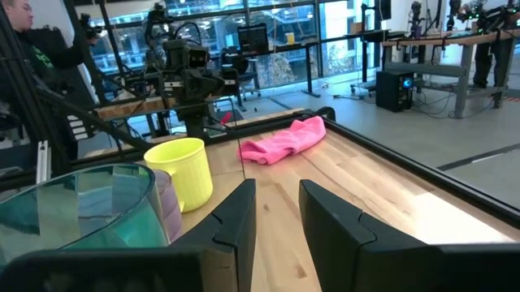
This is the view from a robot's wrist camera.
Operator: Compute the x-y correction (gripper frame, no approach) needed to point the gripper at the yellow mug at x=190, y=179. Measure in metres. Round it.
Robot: Left by 0.11 m, down by 0.12 m
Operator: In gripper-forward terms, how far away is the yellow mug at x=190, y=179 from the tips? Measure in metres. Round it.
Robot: 0.23 m
